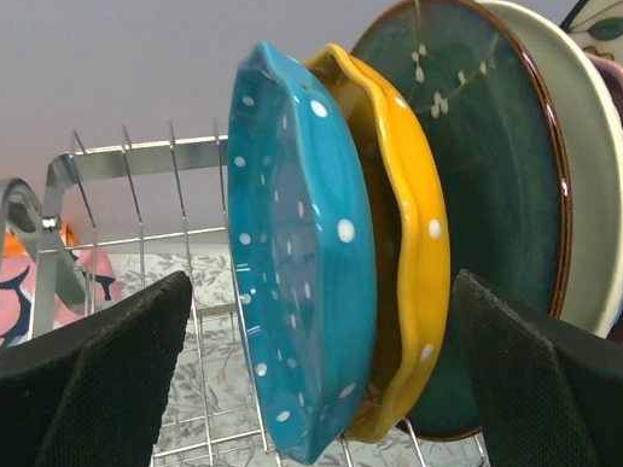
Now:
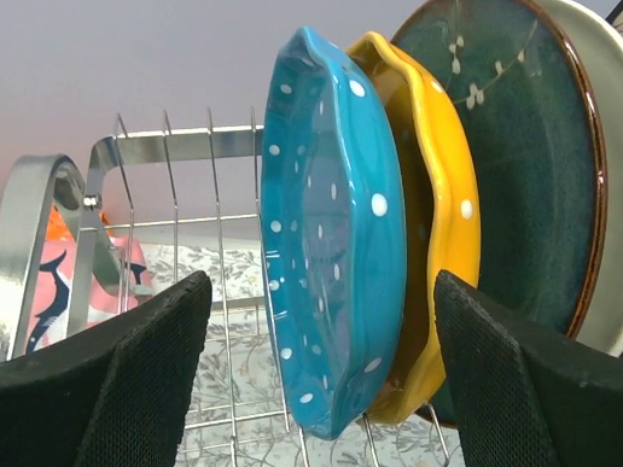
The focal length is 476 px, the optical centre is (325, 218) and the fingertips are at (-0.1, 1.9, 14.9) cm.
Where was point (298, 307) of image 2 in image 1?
[271, 320]
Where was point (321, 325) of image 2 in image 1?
[296, 338]
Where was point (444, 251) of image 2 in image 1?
[414, 272]
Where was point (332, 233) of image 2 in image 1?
[301, 248]
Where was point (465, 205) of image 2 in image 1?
[433, 225]
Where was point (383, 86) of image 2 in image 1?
[345, 98]
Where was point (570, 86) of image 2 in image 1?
[531, 98]
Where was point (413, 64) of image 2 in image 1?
[375, 78]
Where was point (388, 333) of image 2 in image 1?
[361, 352]
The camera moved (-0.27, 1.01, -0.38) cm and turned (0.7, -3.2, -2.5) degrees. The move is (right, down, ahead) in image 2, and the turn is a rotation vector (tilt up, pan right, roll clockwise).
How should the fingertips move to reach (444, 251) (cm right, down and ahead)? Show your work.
Match in image 1: (414, 272)
Lens distortion: small
Without the rotation = (414, 272) rotated by (-0.7, 3.2, 2.5) degrees = (439, 283)
Parallax in y = 283 − 251 = 32 px
Pixels from centre = 283 − 218 = 65 px
Depth = (focal length × move down − pixels from centre × move ahead) ÷ parallax = (476 × 1.01 − 65 × (-0.38)) ÷ 32 = (480.76 − (-24.7)) ÷ 32 = 505.46 ÷ 32 = 15.8 cm
Right of the camera = (x − centre x) × depth ÷ focal length = (444 − 325) × 15.8 ÷ 476 = 4.0 cm
Down from the camera = (y − centre y) × depth ÷ focal length = (251 − 218) × 15.8 ÷ 476 = 1.1 cm
From the fingertips = (right, down, depth) − fingertips = (4.0, 1.1, 15.8) − (-0.1, 1.9, 14.9) = (4.1, -0.8, 0.9) cm
Between the fingers? maybe
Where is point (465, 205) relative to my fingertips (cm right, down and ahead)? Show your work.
Match in image 1: (433, 225)
Lens distortion: small
Without the rotation = (433, 225) rotated by (-0.7, 3.2, 2.5) degrees = (461, 236)
Parallax in y = 236 − 205 = 31 px
Pixels from centre = 236 − 218 = 18 px
Depth = (focal length × move down − pixels from centre × move ahead) ÷ parallax = (476 × 1.01 − 18 × (-0.38)) ÷ 31 = (480.76 − (-6.84)) ÷ 31 = 487.6 ÷ 31 = 15.7 cm
Right of the camera = (x − centre x) × depth ÷ focal length = (465 − 325) × 15.7 ÷ 476 = 4.6 cm
Down from the camera = (y − centre y) × depth ÷ focal length = (205 − 218) × 15.7 ÷ 476 = -0.4 cm
From the fingertips = (right, down, depth) − fingertips = (4.6, -0.4, 15.7) − (-0.1, 1.9, 14.9) = (4.7, -2.3, 0.8) cm
Between the fingers? no
